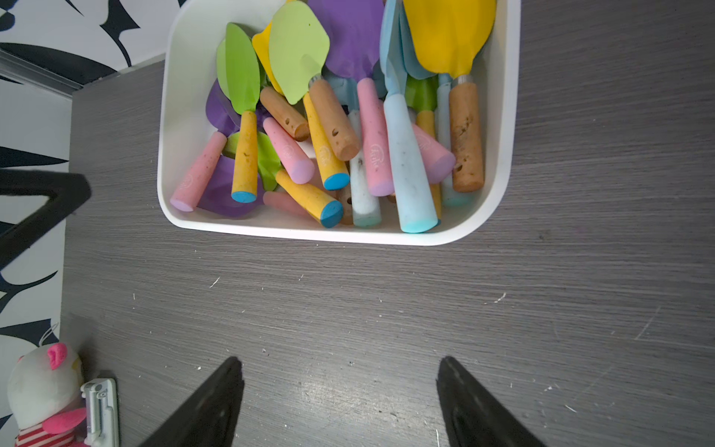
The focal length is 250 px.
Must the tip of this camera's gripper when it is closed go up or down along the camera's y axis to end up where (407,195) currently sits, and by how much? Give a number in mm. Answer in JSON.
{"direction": "up", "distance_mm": 71}

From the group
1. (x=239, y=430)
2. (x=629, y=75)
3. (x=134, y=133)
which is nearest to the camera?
(x=629, y=75)

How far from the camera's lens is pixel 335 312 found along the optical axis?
280mm

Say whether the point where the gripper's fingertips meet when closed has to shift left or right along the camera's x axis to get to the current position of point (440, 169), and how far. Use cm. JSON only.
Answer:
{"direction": "right", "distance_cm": 7.2}

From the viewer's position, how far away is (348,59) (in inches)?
9.14

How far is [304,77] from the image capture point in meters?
0.249

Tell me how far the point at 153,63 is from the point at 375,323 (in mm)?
567

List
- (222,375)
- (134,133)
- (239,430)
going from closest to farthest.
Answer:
(222,375)
(239,430)
(134,133)

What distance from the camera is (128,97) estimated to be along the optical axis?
1.535 ft

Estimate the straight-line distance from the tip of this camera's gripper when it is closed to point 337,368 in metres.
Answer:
0.205

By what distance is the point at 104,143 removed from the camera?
1.626 feet

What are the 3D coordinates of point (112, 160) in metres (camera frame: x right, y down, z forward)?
(-0.445, -0.117, 0.480)

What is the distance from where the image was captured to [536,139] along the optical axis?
0.215m

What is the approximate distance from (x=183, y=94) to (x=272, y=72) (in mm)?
126

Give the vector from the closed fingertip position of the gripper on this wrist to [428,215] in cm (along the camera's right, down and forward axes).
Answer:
(5.7, -5.7, 7.6)

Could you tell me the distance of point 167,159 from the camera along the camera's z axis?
0.981ft

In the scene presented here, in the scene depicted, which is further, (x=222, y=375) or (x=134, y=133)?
(x=134, y=133)

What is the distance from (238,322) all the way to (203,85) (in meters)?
0.291

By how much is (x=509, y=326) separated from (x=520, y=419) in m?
0.183

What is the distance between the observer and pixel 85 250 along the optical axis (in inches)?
19.73

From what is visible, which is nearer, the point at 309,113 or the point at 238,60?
the point at 309,113

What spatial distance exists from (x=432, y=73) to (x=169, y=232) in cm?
42.3

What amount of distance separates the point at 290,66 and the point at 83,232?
56.6 centimetres

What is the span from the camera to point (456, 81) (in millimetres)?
208

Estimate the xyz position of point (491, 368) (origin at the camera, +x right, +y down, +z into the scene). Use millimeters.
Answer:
(129, 117, 219)

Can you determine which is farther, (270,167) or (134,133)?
(134,133)

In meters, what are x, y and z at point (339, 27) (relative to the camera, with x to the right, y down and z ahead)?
(-0.004, -0.173, 0.234)
